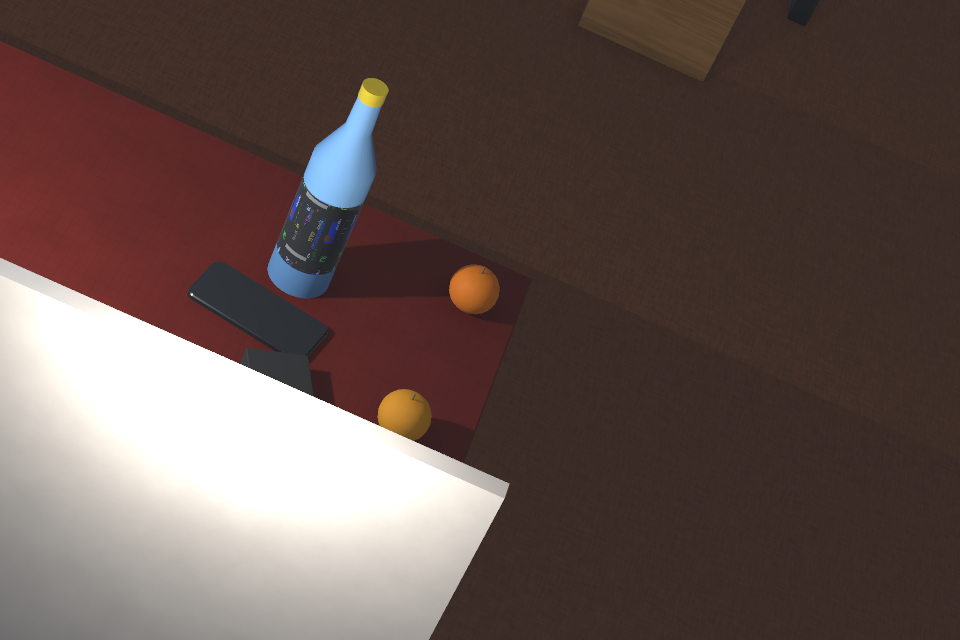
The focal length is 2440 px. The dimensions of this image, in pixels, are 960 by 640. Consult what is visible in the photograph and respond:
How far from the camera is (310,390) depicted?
2.74m

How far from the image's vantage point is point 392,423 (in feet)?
8.95

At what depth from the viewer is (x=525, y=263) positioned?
13.847 ft

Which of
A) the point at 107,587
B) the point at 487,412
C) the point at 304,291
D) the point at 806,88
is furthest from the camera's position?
the point at 806,88

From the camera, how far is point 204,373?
216.4cm

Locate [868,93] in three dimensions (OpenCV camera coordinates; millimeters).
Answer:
(790, -461, 4962)

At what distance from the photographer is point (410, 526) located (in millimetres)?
2220

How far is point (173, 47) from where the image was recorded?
4304 millimetres

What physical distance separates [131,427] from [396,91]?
2.27m

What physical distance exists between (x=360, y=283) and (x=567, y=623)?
0.94m

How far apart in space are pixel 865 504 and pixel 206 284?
1.62 meters

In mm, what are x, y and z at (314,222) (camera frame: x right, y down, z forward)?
(-190, -112, 2795)

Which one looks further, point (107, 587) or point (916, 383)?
point (916, 383)

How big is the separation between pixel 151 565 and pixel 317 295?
0.62 meters

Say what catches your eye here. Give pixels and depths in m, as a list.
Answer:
- bottle (328, 200): 2.770 m

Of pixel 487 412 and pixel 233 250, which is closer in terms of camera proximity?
pixel 233 250

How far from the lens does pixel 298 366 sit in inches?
108.62

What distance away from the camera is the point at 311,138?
4259 mm
